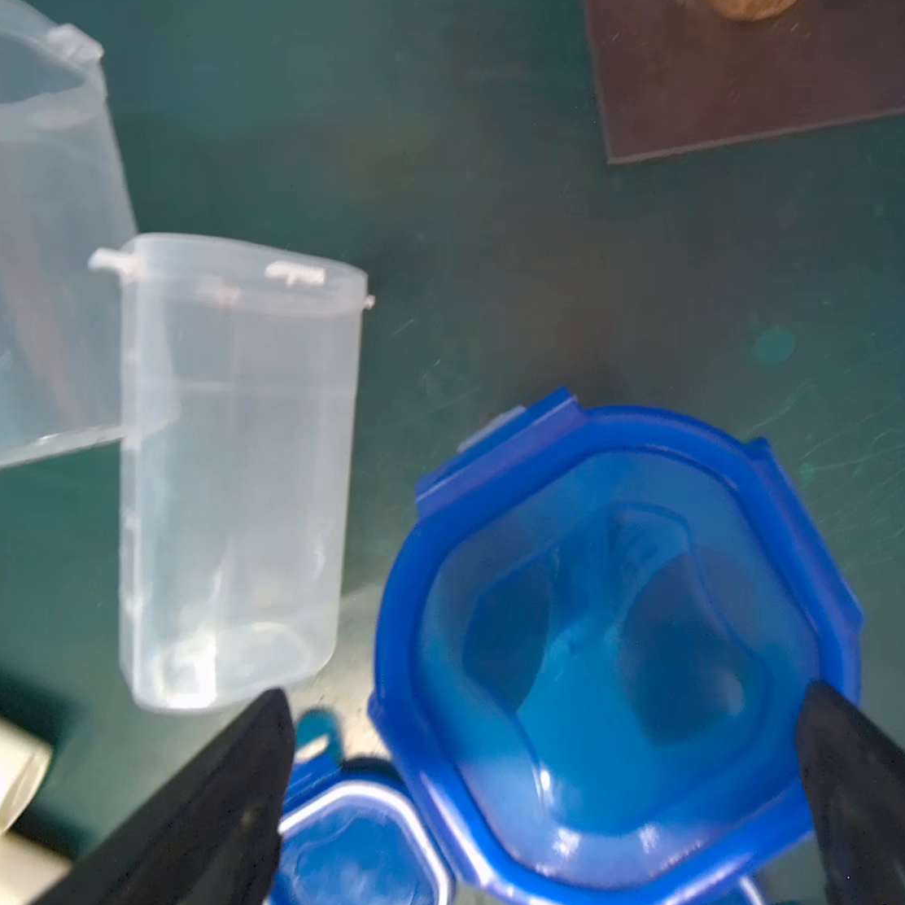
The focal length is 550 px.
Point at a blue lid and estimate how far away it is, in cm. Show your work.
Location: (626, 776)
Opposite edges: (401, 773), (821, 541)
Size in pixels = sqrt((821 - 401)^2 + (773 - 541)^2) = 480 px
Actual size: about 8.5 cm
Depth = focal length * actual size / size in pixels = 550 * 8.5 / 480 = 9.7 cm
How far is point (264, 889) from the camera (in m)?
0.087
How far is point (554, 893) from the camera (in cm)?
9.5
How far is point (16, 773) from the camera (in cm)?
22.5
